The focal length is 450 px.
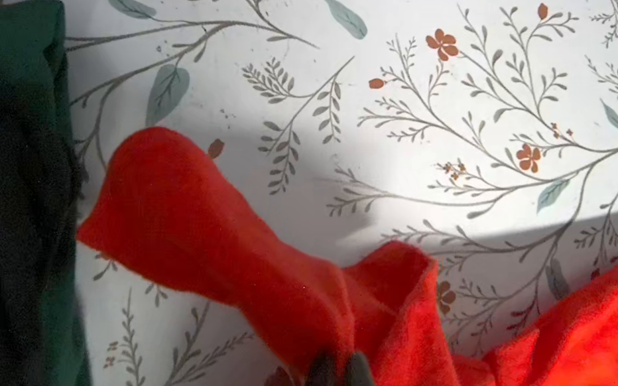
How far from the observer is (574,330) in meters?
0.210

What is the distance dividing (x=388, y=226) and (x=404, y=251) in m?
0.020

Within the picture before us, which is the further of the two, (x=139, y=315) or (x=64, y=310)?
(x=139, y=315)

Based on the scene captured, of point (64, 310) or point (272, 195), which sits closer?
point (64, 310)

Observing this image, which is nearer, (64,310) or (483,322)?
(64,310)

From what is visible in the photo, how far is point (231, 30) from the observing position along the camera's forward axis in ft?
0.702

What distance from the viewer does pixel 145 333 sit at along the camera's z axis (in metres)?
0.188

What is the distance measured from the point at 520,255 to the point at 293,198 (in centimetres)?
12.1

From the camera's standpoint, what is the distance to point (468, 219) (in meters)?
0.227

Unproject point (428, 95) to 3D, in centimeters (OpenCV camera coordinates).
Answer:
(6.5, -5.0, 23.3)

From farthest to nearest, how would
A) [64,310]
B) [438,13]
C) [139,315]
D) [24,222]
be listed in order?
[438,13] → [139,315] → [64,310] → [24,222]

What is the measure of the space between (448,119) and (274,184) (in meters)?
0.100

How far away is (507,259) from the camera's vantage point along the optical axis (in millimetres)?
228

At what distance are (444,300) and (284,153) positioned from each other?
10.0 cm

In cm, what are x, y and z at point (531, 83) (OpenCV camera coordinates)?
(13.2, -6.0, 24.9)

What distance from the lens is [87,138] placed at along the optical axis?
0.634ft

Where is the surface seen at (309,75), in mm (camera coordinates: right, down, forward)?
(1, -56, 220)

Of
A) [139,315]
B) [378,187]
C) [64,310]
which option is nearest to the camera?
[64,310]

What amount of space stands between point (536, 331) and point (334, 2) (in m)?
0.183

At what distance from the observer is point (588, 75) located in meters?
0.261

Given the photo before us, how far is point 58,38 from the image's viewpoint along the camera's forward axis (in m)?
0.169

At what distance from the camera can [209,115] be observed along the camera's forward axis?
20.6cm

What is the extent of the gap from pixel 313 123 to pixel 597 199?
16.8cm
